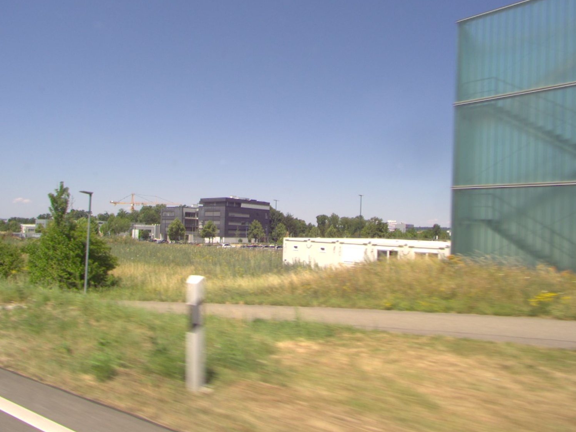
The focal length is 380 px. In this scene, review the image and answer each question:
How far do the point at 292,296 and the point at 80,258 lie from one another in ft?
41.3

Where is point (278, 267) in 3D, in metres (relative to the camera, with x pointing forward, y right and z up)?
(30.91, -0.88, -4.09)

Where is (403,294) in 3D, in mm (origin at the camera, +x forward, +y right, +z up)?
(13106, 3886, -2568)

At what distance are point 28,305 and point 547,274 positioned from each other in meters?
16.0

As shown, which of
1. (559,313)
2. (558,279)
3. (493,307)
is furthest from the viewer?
(558,279)

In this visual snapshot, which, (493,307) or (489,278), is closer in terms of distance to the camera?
(493,307)

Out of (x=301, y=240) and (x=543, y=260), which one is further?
(x=301, y=240)

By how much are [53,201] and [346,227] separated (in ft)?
209

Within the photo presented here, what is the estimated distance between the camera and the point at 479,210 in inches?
631

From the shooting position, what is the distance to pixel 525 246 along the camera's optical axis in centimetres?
1503

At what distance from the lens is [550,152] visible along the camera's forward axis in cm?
1473

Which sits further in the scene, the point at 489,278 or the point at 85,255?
the point at 85,255

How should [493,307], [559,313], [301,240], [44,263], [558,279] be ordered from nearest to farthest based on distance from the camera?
[559,313]
[493,307]
[558,279]
[44,263]
[301,240]

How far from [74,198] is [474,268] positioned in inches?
780

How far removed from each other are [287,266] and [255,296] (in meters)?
17.3

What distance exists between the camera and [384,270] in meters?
16.3

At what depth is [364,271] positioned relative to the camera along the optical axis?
15.2 meters

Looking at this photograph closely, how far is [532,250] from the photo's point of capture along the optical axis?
14.9m

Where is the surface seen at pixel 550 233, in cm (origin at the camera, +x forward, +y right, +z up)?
(1458, 955, -63)

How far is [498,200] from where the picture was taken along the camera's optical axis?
15.6 metres

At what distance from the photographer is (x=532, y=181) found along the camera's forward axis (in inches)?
590

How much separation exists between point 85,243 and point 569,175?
21623 millimetres

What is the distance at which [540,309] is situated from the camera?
10249mm
